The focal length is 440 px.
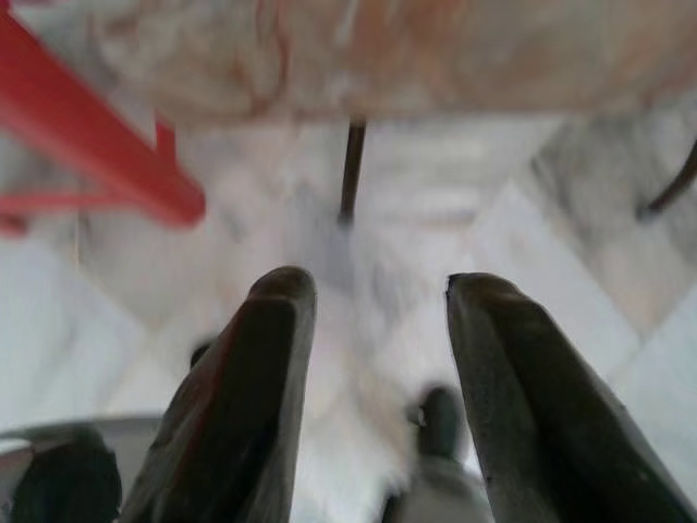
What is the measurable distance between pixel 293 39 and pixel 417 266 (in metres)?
0.454

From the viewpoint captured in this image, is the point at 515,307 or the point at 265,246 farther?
the point at 265,246

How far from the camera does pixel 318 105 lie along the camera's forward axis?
38.3cm

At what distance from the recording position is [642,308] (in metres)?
0.683

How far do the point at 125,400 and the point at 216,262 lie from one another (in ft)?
0.831

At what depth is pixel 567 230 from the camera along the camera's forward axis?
2.280ft

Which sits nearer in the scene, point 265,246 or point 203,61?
point 203,61

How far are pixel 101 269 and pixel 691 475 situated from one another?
0.965 metres

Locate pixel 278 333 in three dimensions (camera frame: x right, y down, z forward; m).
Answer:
(-0.011, 0.012, 0.067)

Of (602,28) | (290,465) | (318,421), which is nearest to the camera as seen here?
(290,465)

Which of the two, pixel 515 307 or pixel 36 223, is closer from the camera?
pixel 515 307

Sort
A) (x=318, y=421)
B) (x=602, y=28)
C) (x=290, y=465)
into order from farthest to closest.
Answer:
(x=318, y=421) → (x=602, y=28) → (x=290, y=465)

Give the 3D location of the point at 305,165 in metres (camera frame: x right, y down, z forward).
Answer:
(-0.068, -0.149, 0.712)

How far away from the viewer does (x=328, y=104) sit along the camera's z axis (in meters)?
0.382

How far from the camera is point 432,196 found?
70.3cm

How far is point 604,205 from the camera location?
0.697 metres

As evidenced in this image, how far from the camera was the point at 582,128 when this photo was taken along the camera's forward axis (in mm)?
709

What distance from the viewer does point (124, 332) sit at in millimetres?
686

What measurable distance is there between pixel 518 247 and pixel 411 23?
0.490 metres

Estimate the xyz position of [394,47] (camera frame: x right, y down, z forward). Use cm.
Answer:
(3.4, -14.8, 30.9)

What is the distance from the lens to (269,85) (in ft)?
1.141

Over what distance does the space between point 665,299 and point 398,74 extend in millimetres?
610

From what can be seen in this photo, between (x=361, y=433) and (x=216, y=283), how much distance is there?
0.322 meters
